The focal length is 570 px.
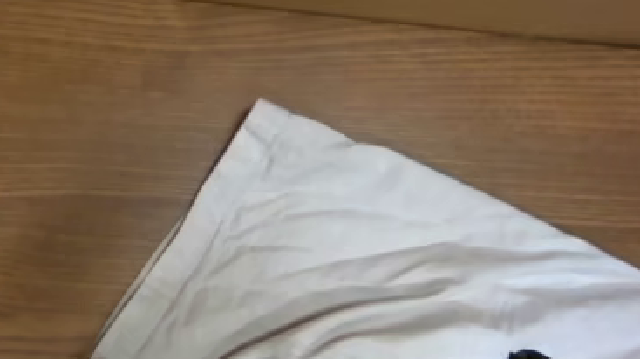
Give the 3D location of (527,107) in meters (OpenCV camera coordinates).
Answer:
(0.171, -0.061, 0.504)

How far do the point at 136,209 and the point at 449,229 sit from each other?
24.1cm

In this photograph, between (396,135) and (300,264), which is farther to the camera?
(396,135)

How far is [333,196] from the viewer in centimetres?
44.6

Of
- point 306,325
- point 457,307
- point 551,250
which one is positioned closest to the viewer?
point 306,325

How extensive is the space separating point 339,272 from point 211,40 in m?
0.209

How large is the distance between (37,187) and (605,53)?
1.611 feet

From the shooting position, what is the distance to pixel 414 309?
0.441 meters

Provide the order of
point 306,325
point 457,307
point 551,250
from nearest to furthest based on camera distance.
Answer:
1. point 306,325
2. point 457,307
3. point 551,250

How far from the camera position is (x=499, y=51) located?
0.510m

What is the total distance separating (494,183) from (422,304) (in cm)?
11.6

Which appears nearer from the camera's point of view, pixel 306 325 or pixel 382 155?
pixel 306 325

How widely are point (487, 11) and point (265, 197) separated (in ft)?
0.765

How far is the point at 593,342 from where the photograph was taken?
469 mm

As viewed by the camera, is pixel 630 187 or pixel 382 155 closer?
pixel 382 155

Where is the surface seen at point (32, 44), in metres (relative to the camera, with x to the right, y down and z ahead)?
(-0.226, -0.107, 0.415)

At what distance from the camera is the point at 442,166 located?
0.473 metres

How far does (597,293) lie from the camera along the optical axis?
0.479 metres

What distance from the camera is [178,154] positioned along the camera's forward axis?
1.392 feet

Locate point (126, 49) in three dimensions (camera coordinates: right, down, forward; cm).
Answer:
(-15.4, -10.4, 43.2)

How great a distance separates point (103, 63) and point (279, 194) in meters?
0.173

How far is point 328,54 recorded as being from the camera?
0.473m

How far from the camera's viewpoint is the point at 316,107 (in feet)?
1.508
